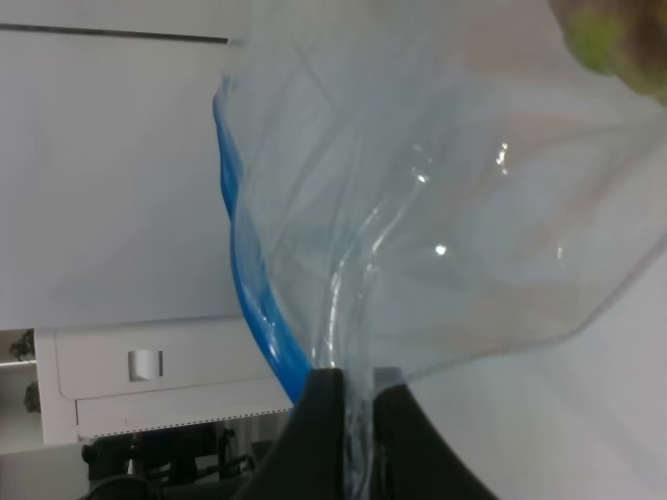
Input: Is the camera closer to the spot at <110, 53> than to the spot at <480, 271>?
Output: nope
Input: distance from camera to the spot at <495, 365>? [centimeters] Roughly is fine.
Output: Close to 32 cm.
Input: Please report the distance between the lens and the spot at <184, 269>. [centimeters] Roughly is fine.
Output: Its depth is about 92 cm.
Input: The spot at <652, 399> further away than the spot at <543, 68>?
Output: nope
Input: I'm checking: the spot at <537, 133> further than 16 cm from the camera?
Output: yep
